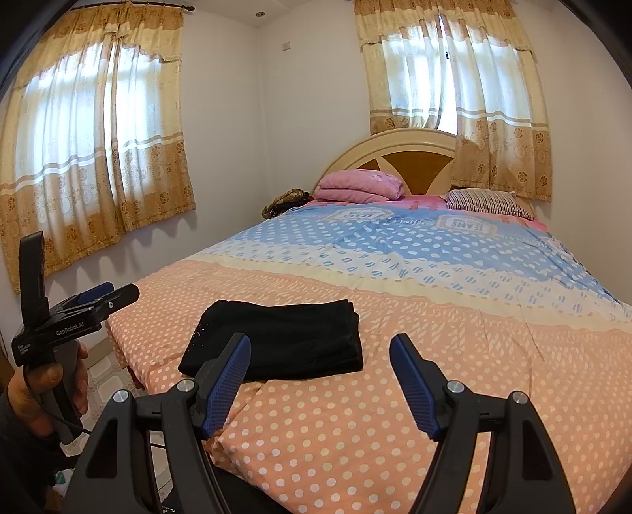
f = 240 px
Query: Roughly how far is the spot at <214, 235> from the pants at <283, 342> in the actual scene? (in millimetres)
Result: 1788
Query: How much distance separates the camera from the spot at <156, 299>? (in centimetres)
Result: 58.1
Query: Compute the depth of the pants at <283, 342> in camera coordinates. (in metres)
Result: 0.365
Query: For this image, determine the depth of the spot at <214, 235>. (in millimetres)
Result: 1903
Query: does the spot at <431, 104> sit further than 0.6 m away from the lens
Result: Yes.
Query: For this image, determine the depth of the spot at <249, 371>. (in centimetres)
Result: 32.4
